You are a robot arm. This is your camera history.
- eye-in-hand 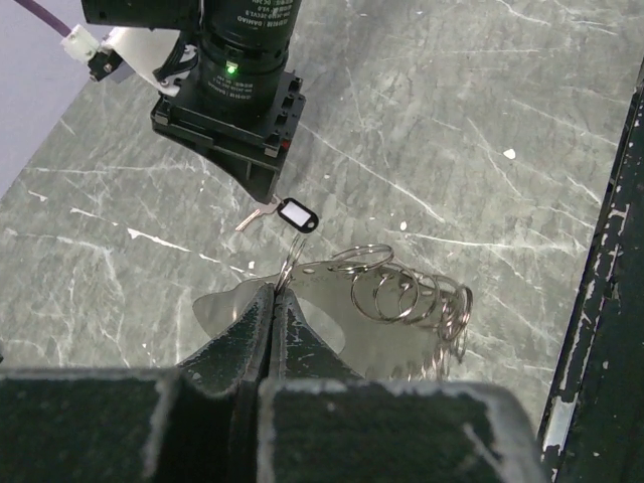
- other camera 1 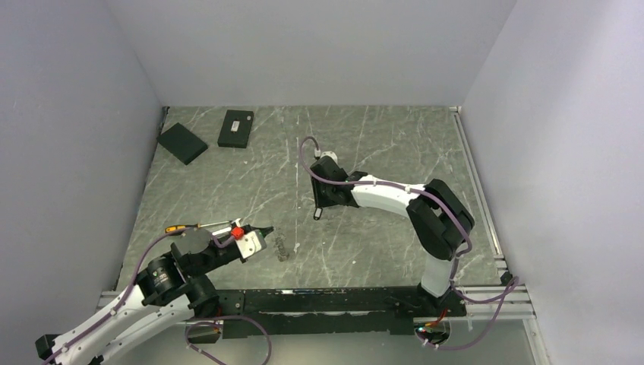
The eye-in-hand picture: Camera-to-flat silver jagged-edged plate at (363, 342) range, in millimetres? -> 331
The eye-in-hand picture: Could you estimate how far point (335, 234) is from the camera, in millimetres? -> 390
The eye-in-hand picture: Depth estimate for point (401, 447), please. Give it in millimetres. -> 31
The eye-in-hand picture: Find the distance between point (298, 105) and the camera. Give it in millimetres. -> 332
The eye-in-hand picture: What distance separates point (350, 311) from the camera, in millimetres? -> 345
